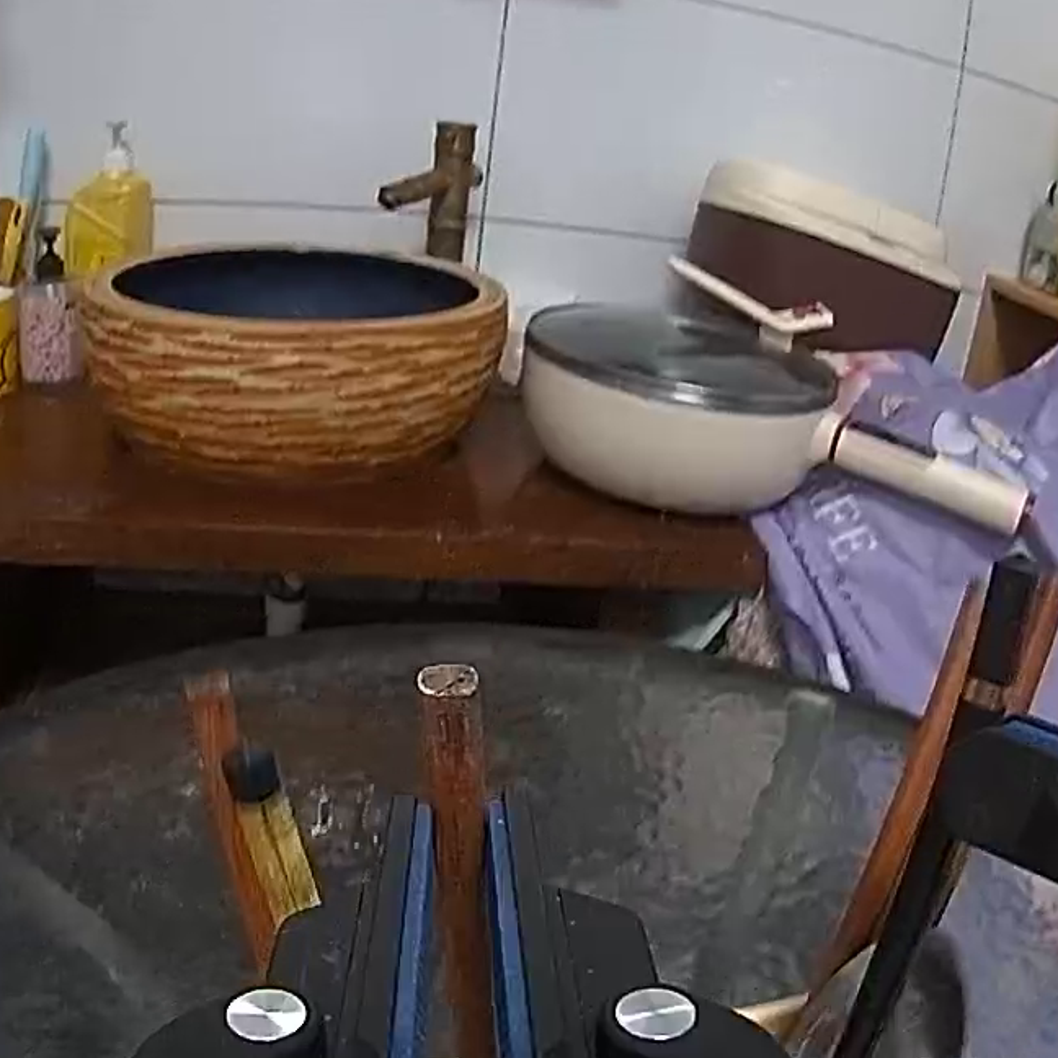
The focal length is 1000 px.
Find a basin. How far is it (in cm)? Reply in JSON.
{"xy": [296, 364], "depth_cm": 72.3}
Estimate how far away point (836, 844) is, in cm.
48.3
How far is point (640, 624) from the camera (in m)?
0.849
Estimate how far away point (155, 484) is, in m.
0.802
